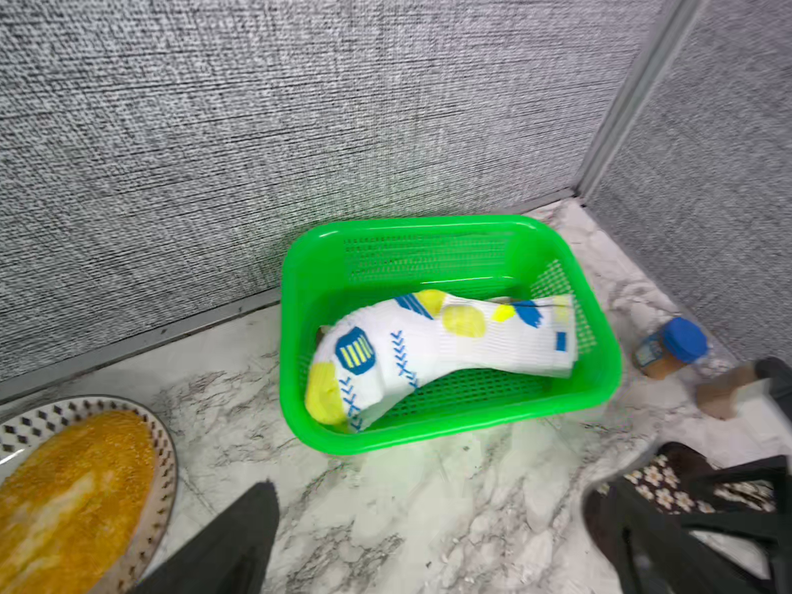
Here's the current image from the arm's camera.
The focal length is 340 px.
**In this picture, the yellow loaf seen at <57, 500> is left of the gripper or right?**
left

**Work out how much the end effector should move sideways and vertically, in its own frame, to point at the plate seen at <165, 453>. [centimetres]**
In the tool frame, pointing the fingers straight at the plate seen at <165, 453> calls for a shift of 26.1 centimetres to the left and 17.7 centimetres down.

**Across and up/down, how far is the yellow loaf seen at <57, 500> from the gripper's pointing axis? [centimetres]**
It's 29.3 centimetres to the left and 15.5 centimetres down in the gripper's frame.

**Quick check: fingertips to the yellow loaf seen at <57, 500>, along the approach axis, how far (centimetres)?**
Estimated 10.7 centimetres.

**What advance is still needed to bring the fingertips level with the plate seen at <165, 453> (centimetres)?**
I'd say 16.8 centimetres.

